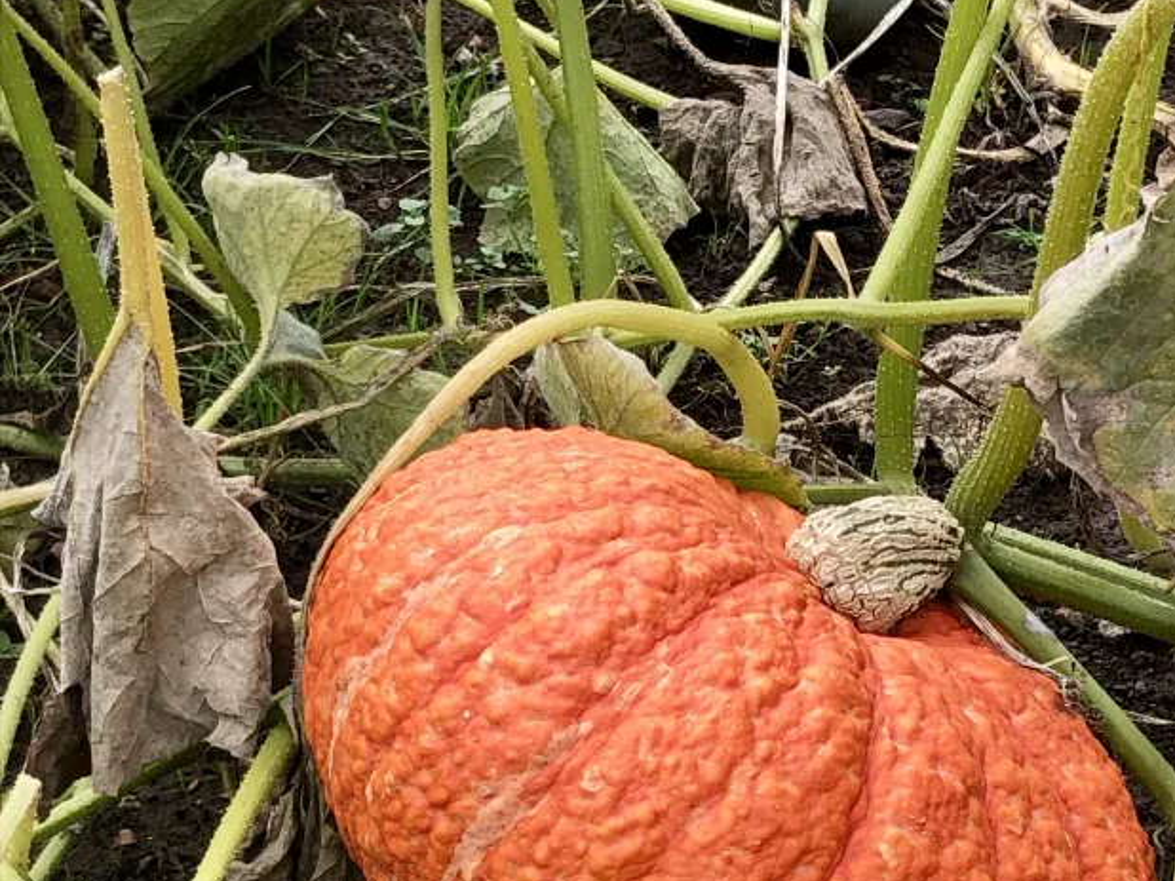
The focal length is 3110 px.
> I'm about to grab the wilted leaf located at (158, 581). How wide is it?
Close to 0.09 m.
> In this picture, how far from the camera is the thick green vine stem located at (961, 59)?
1.35 m, roughly.
